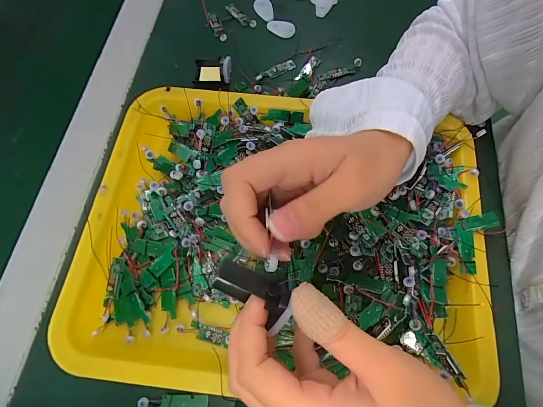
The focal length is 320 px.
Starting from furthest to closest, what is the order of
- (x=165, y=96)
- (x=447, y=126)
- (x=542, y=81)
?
(x=165, y=96)
(x=447, y=126)
(x=542, y=81)

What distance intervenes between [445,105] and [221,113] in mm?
204

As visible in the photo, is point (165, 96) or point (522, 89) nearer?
point (522, 89)

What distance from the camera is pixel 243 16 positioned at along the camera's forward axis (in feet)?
1.325

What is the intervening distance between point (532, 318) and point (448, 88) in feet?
0.669

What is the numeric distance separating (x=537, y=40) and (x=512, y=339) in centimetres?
22.6

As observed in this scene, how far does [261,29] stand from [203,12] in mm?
77

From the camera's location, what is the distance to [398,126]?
0.193 metres

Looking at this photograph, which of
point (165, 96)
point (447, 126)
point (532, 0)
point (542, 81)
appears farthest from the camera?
point (165, 96)

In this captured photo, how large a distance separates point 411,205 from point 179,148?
0.716ft

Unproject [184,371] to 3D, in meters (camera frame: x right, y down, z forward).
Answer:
(-0.062, 0.121, 0.228)

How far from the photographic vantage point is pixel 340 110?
9.42 inches

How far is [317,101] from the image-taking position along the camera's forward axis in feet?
0.838

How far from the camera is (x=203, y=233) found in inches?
11.22

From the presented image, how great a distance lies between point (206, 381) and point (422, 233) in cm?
19.4

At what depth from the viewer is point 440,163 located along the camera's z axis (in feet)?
0.895

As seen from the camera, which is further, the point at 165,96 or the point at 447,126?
the point at 165,96

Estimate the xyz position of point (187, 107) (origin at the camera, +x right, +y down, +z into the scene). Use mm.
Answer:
(-85, -97, 328)

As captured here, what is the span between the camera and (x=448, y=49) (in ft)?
0.847

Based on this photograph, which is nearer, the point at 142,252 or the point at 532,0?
the point at 532,0

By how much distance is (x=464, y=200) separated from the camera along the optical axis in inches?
10.20

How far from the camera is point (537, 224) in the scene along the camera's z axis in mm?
231

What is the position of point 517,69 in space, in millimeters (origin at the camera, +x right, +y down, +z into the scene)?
(186, -102, 231)
